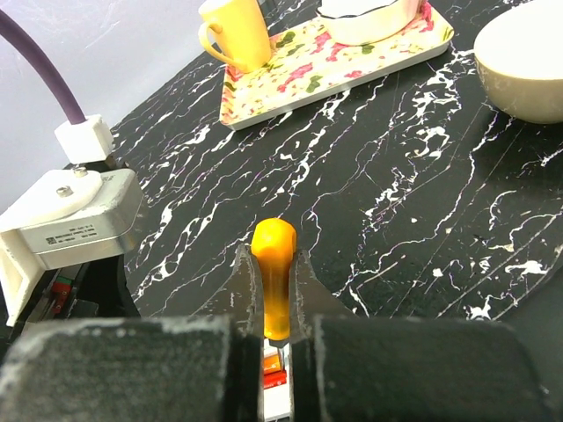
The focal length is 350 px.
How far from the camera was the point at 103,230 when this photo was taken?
136 millimetres

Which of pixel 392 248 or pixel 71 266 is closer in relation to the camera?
pixel 71 266

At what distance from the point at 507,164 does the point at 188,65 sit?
1.961 feet

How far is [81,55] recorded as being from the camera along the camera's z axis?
1.897 ft

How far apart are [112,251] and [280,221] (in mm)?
73

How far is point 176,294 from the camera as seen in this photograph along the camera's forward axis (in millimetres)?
315

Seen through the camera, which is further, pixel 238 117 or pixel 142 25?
pixel 142 25

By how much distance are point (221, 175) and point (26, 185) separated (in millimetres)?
412

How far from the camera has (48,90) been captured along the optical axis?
1.852ft

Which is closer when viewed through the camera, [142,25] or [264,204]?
[264,204]

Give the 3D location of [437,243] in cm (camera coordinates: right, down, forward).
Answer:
(11.2, 2.1, 25.1)

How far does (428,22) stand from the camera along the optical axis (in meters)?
0.430

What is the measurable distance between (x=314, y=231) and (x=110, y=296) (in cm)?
16.4

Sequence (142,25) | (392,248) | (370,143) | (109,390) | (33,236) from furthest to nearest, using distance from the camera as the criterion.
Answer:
(142,25) → (370,143) → (392,248) → (33,236) → (109,390)

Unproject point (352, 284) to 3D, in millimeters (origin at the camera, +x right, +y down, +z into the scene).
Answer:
(50, 52, 257)

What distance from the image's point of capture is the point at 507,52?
0.935 ft

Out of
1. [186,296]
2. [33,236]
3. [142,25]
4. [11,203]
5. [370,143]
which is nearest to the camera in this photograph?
[33,236]

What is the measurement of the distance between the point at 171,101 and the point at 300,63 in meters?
0.239

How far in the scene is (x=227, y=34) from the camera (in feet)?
1.577

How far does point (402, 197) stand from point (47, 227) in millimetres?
246

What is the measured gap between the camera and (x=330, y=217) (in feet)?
0.997

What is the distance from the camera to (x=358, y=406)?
0.032 metres

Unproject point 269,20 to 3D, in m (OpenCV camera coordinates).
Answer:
(-0.029, -0.373, 0.657)
